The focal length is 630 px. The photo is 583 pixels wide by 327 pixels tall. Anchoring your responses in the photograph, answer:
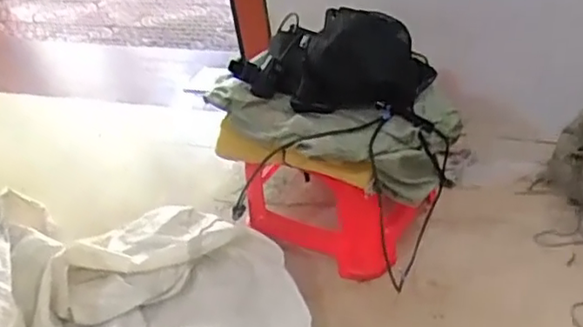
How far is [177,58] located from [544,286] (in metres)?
1.238

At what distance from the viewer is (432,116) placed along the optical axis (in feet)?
3.311

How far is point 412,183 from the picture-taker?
0.993 meters

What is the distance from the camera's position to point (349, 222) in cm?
105.4

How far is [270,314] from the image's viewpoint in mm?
1023

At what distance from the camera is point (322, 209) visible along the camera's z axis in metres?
1.288

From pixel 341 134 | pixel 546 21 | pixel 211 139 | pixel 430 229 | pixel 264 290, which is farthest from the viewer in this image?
pixel 211 139

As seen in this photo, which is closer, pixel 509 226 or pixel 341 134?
pixel 341 134

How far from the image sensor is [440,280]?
1107 mm

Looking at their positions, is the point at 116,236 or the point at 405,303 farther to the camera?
the point at 116,236

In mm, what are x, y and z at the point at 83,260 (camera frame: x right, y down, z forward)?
(-366, 171, 1137)

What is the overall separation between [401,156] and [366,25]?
213 mm

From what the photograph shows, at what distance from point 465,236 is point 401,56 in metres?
0.392

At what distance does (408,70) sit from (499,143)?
1.646 feet

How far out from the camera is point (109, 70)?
77.23 inches

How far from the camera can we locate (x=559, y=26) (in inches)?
52.35

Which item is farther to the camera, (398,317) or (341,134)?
(398,317)

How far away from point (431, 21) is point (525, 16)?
7.60 inches

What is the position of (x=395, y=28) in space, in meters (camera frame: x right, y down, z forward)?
(0.166, -0.216, 0.989)

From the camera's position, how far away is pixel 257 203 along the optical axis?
1163 millimetres

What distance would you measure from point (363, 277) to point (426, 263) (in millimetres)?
118

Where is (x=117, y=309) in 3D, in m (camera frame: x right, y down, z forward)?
(-0.292, 0.246, 1.084)

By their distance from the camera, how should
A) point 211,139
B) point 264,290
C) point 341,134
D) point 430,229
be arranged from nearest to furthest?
point 341,134 < point 264,290 < point 430,229 < point 211,139
